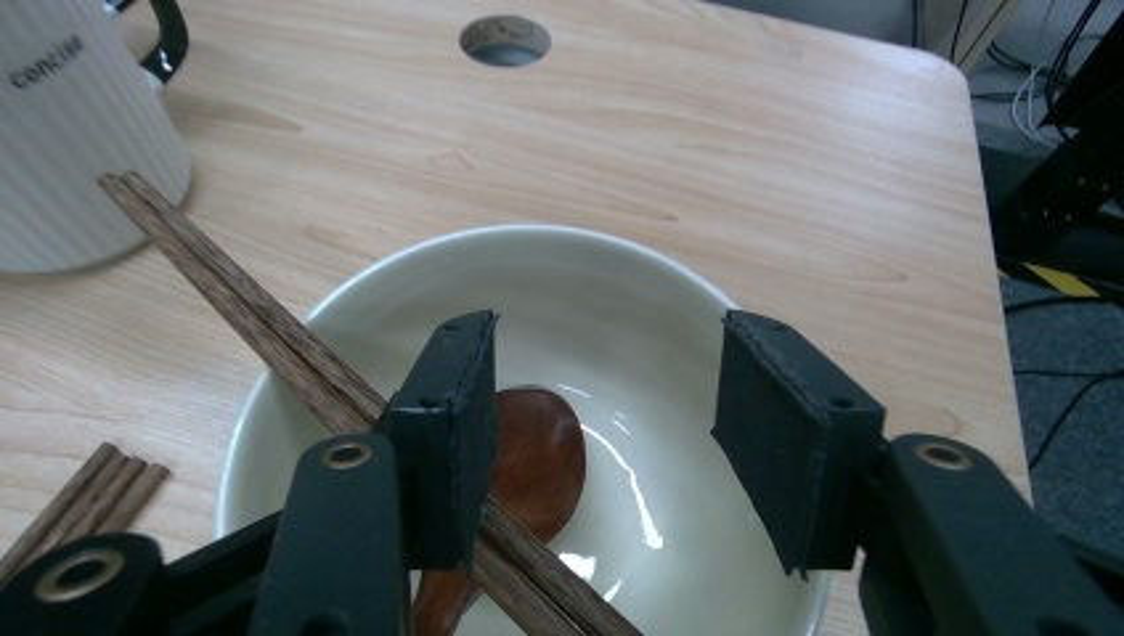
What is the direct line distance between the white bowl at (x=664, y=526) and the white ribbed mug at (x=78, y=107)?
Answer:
21.9 cm
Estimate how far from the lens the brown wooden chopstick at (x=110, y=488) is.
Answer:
16.9 cm
